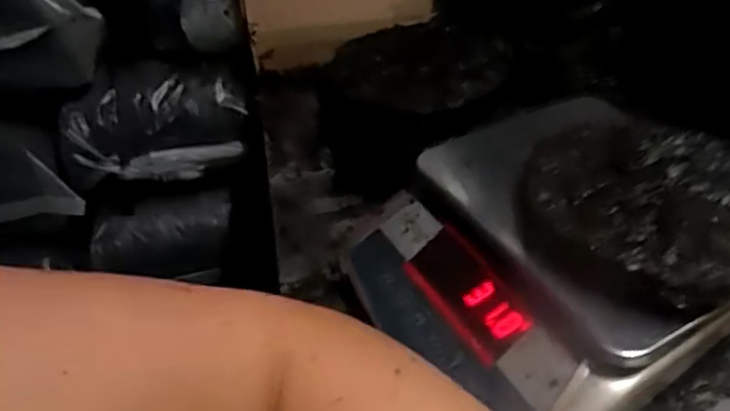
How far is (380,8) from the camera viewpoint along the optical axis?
104.7cm

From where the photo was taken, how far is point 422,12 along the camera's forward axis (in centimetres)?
105.6

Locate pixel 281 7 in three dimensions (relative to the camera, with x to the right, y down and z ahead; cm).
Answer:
(-12.5, -29.9, 103.9)

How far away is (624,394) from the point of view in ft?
1.560

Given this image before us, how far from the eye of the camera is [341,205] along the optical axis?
2.555ft

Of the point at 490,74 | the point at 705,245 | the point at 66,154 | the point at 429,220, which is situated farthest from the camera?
the point at 66,154

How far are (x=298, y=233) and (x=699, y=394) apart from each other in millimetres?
439

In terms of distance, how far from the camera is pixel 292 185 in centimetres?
81.3

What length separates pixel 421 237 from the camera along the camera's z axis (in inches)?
24.83

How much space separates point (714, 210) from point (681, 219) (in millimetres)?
34

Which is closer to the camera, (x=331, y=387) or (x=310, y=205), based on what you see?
(x=331, y=387)

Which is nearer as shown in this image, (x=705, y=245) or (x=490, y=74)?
(x=705, y=245)

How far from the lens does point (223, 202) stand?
113.7 cm

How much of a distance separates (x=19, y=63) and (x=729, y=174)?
0.924 metres

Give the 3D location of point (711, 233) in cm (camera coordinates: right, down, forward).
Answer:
(26.2, 2.1, 49.3)

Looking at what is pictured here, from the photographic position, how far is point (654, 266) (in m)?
0.462

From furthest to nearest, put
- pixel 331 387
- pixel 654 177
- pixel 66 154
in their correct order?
pixel 66 154 → pixel 654 177 → pixel 331 387

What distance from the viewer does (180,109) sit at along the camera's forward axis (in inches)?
42.89

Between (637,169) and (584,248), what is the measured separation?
0.119 metres

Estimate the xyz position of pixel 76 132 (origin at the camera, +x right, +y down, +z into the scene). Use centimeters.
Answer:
(-42.9, -11.0, 106.3)

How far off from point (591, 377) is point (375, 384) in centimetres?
26.9

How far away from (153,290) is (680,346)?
1.287 feet

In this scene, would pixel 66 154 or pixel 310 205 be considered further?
pixel 66 154
